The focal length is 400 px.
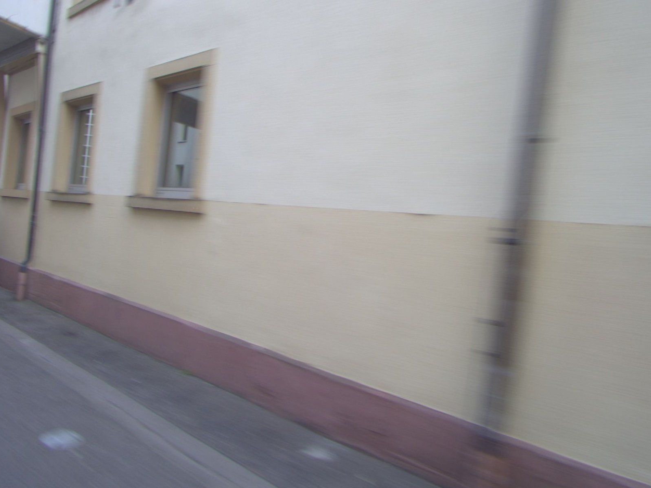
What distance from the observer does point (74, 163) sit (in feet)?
22.1

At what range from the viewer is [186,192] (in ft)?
15.9

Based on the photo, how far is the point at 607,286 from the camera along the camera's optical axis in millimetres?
2274

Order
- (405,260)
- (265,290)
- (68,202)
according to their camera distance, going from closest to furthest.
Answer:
1. (405,260)
2. (265,290)
3. (68,202)

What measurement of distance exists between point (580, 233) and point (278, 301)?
2.37 metres

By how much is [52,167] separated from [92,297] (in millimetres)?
2632

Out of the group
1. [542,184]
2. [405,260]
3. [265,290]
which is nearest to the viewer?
[542,184]

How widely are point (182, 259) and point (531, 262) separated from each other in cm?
357

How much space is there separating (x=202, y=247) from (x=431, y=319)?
104 inches

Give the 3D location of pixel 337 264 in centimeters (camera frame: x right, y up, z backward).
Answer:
(10, -17, -334)

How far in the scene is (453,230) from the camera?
2.80 meters

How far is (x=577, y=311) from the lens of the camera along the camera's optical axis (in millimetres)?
2334

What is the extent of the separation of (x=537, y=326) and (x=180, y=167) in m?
4.87

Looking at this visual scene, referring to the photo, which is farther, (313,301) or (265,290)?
(265,290)

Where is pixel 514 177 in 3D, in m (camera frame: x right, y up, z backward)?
(1.21, 0.41, -2.61)

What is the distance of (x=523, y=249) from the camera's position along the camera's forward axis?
242 cm

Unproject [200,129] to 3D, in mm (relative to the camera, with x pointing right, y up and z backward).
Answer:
(-1378, 1217, -4450)

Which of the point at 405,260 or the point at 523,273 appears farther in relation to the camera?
the point at 405,260

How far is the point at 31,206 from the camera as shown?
729 centimetres

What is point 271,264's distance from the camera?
377cm

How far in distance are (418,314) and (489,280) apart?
539mm

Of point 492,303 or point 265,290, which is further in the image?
point 265,290

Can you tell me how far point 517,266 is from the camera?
2.45 meters
